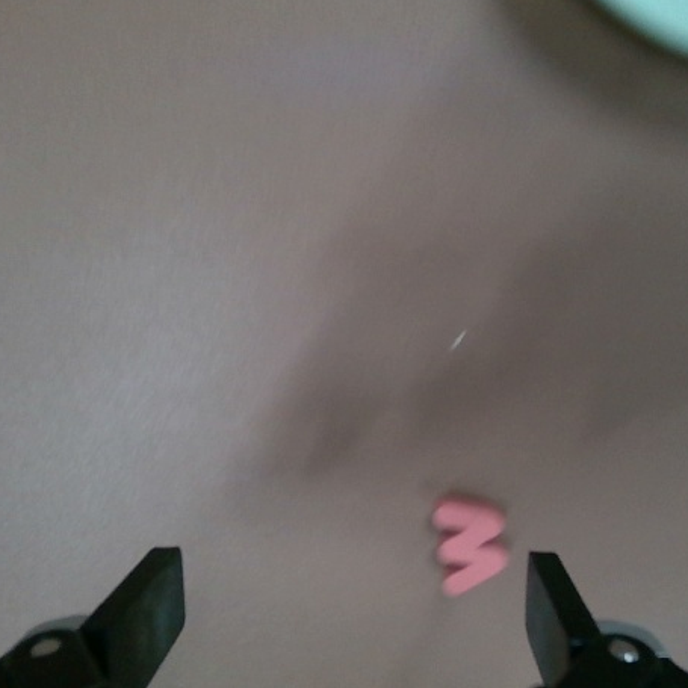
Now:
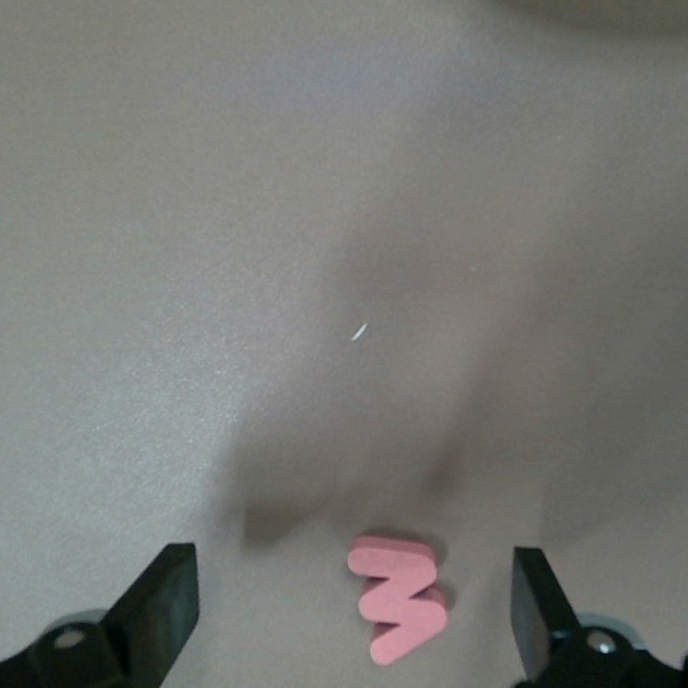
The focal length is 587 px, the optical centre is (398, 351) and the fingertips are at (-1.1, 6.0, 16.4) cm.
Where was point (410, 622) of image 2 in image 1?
[477, 564]
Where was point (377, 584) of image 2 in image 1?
[453, 536]
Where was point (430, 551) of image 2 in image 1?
[495, 511]
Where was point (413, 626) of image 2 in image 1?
[479, 568]
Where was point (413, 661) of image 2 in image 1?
[478, 595]
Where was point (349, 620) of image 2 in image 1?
[424, 563]
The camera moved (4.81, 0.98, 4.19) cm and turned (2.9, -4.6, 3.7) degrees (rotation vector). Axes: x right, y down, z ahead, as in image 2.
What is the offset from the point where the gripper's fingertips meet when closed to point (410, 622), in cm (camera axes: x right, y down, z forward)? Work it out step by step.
In image 1: (477, 564)
Lens distortion: small
Corrected for the turn = (477, 564) rotated by (-2.9, 4.6, -3.7) degrees = (543, 595)
Parallax in x = 543 - 410 = 133 px
Pixels from centre = 543 - 398 = 145 px
Depth = (focal length × move right - pixels from centre × move ahead) / parallax = (587 × 4.81 - 145 × 4.19) / 133 = (2823.47 - 607.55) / 133 = 2215.92 / 133 = 16.7 cm
Right of the camera = (x - centre x) × depth / focal length = (410 - 398) × 16.7 / 587 = 0.3 cm
Down from the camera = (y - centre y) × depth / focal length = (622 - 351) × 16.7 / 587 = 7.7 cm
Offset = (right, down, depth) - fingertips = (0.3, 7.7, 16.7) - (-1.1, 6.0, 16.4) = (1.4, 1.7, 0.3) cm
Is that point where the fingertips would close? maybe
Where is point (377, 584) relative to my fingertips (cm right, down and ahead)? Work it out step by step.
In image 1: (453, 536)
Lens distortion: small
Corrected for the turn = (453, 536) rotated by (-2.9, 4.6, -3.7) degrees = (516, 566)
Parallax in x = 516 - 377 = 139 px
Pixels from centre = 516 - 398 = 118 px
Depth = (focal length × move right - pixels from centre × move ahead) / parallax = (587 × 4.81 - 118 × 4.19) / 139 = (2823.47 - 494.42) / 139 = 2329.05 / 139 = 16.8 cm
Right of the camera = (x - centre x) × depth / focal length = (377 - 398) × 16.8 / 587 = -0.6 cm
Down from the camera = (y - centre y) × depth / focal length = (584 - 351) × 16.8 / 587 = 6.7 cm
Offset = (right, down, depth) - fingertips = (-0.6, 6.7, 16.8) - (-1.1, 6.0, 16.4) = (0.5, 0.7, 0.4) cm
Is that point where the fingertips would close? yes
